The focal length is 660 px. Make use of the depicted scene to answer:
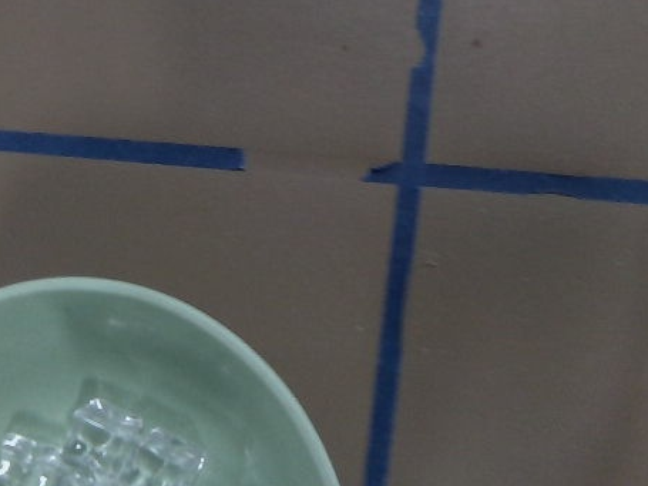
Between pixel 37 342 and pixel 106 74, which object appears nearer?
pixel 37 342

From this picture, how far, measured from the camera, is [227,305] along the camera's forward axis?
0.931 ft

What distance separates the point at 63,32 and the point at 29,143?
0.173 ft

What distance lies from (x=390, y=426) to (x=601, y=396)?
85 millimetres

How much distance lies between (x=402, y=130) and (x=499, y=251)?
0.211ft

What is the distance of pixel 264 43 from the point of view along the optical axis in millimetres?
283

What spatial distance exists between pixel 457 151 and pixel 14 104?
19.9 cm

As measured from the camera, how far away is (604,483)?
274 mm

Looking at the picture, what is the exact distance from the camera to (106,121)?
0.944 feet

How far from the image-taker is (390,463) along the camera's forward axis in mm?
279

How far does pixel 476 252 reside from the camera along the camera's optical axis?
0.28 m

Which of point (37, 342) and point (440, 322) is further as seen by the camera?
point (440, 322)

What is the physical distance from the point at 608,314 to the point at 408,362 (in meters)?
0.08

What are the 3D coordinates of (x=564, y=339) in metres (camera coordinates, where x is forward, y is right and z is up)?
(0.275, 0.098, -0.039)

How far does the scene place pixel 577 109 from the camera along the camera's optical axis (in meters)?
0.27

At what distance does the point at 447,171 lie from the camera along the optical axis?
0.911 ft

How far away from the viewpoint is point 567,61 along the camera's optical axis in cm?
27.4

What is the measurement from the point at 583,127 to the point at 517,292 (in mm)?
73

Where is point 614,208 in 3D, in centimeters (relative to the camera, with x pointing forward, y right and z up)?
(27.4, 11.8, 1.4)

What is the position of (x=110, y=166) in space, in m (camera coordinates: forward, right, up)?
(0.288, -0.095, 0.034)
